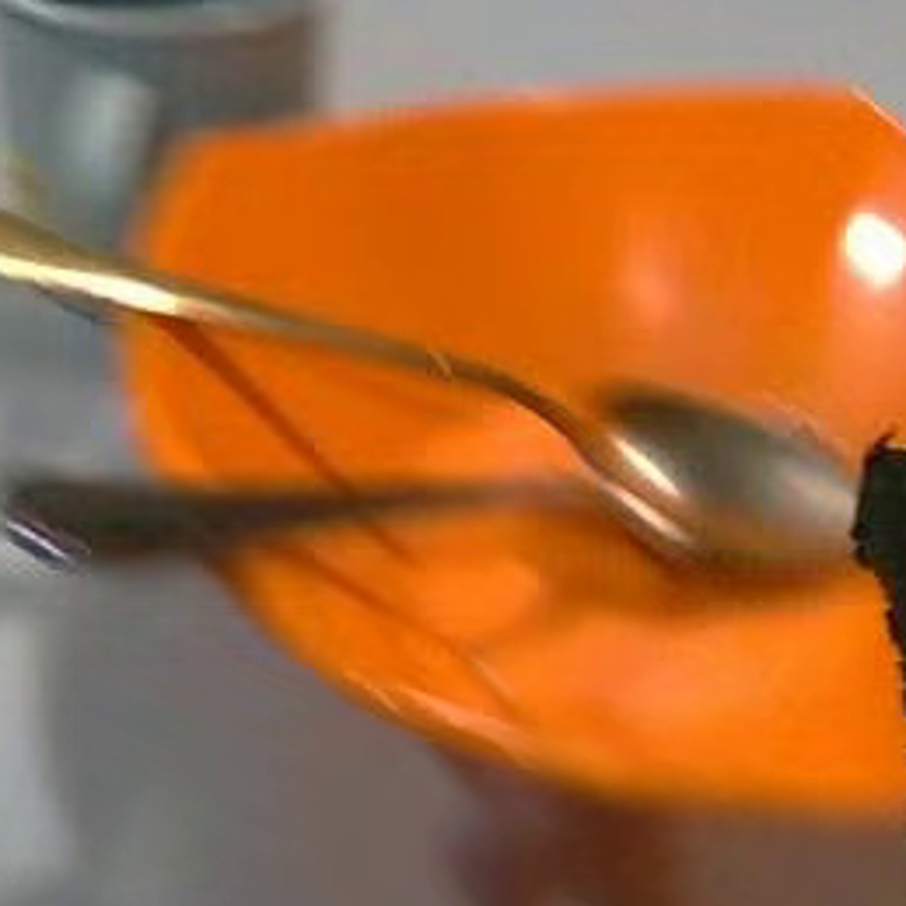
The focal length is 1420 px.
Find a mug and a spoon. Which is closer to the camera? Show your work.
Mug: at (148, 50), depth ≈ 28.5 cm
Spoon: at (739, 487), depth ≈ 25.6 cm
Depths: 25.6 < 28.5
Closer to the camera: spoon
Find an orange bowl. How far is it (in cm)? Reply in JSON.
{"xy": [753, 243], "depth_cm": 29.6}
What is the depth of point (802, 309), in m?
0.289
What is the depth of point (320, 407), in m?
0.266
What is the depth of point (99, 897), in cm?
21.9
